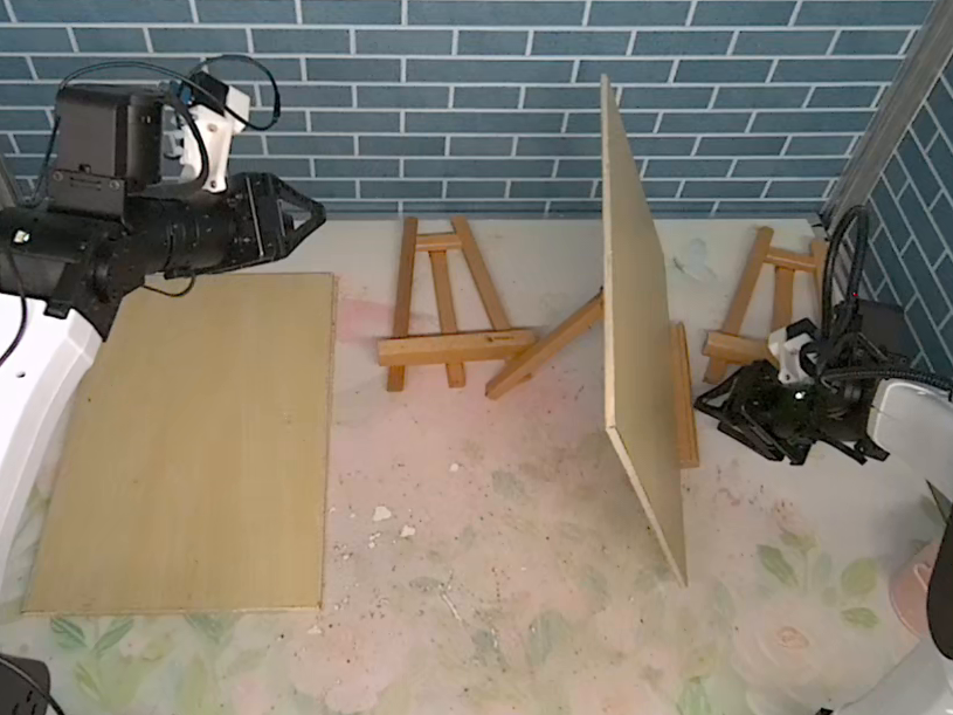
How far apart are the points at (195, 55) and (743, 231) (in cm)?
78.3
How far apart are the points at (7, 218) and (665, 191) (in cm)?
96.8
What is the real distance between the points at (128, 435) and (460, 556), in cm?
40.3
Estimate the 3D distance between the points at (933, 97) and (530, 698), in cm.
86.7
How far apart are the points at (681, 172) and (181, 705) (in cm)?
91.3
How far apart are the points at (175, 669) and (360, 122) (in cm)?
68.6
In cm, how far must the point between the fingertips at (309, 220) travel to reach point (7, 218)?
26.6
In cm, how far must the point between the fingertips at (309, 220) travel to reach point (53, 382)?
29.0
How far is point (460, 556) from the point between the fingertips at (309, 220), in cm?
42.0
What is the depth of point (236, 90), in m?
0.662
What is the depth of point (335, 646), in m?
0.859
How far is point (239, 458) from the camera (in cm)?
97.9
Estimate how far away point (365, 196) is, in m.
1.243
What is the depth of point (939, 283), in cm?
105.5
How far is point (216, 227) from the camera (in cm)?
61.6
